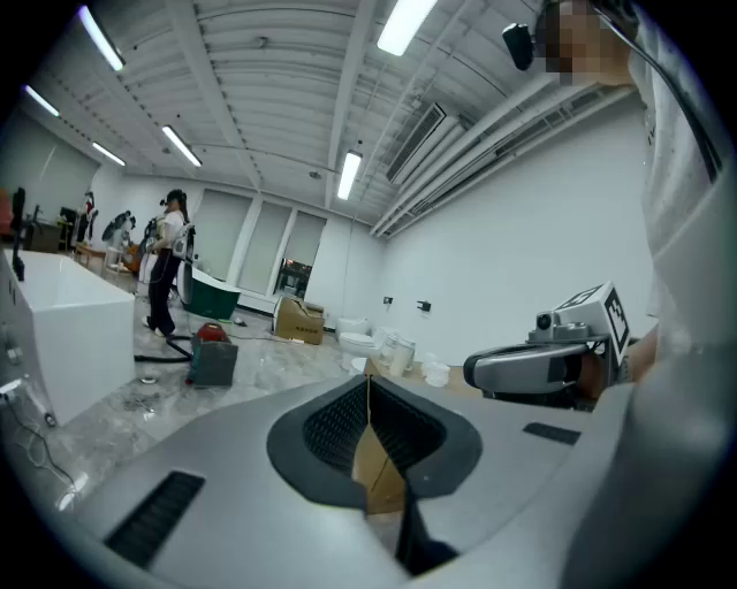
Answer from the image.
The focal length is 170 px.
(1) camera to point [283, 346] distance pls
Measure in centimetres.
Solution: 225.4 cm
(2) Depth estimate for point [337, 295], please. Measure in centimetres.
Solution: 394.1 cm
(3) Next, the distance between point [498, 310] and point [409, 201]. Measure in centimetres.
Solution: 208.3 cm
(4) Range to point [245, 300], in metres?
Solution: 3.434 m
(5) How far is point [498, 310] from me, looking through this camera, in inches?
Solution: 44.3 in
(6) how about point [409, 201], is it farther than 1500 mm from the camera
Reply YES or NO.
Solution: YES
